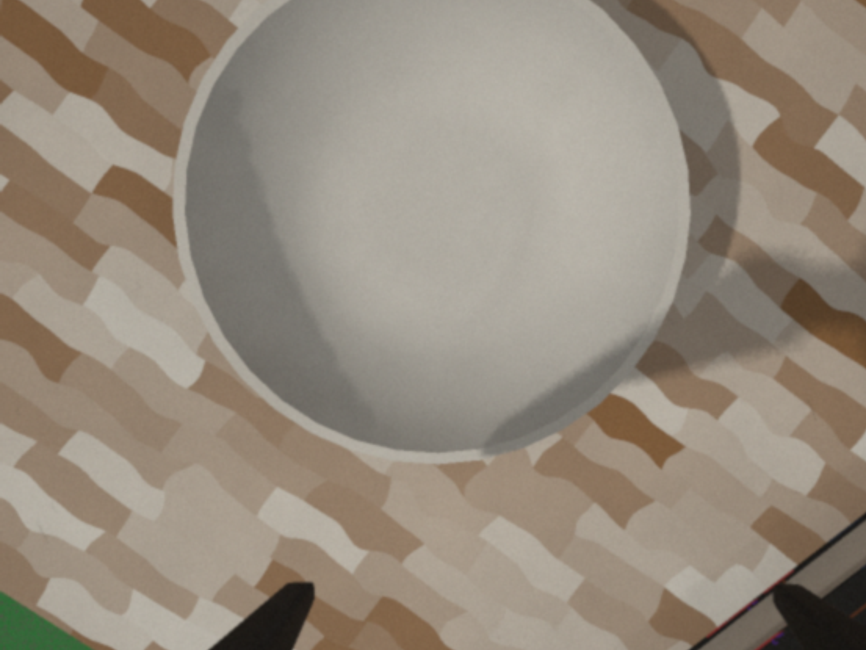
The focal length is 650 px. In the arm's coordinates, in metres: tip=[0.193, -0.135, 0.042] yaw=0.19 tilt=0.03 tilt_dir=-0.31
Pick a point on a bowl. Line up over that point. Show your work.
Bowl: pixel (431, 202)
Going straight down, the gripper lands at: (518, 456)
Offset right in the image ≈ -0.028 m
Offset up in the image ≈ 0.079 m
Image right, in the arm's axes = (cos(yaw), sin(yaw)) = (cos(0.19), sin(0.19)) = (0.982, 0.189)
Image up, in the arm's axes = (-sin(yaw), cos(yaw)) = (-0.189, 0.982)
Move = offset right × image right + offset up × image up = -0.028 × (0.982, 0.189) + 0.079 × (-0.189, 0.982) = (-0.042, 0.072) m
Goal = tip + move = (0.193, -0.135) + (-0.042, 0.072) = (0.151, -0.063) m
Length of the move = √((-0.042)² + 0.072²) = 0.083 m
Already lined up (within 0.02 m)? 0.083 ≥ 0.02, so no
